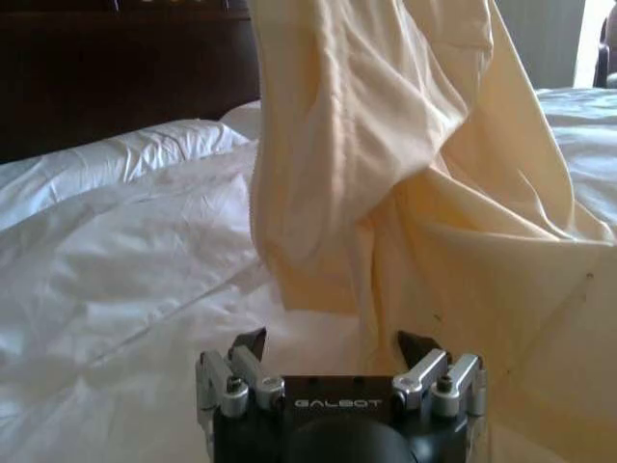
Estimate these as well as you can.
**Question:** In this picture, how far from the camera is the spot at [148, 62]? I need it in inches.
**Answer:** 50.0

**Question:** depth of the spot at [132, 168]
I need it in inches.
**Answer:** 38.4

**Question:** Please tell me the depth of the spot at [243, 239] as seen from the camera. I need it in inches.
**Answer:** 19.1

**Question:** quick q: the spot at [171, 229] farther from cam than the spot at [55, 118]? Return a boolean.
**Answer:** false

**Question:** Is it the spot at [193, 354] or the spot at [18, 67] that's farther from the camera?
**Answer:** spot at [18, 67]

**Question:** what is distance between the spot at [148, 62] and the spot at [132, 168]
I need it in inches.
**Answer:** 19.2

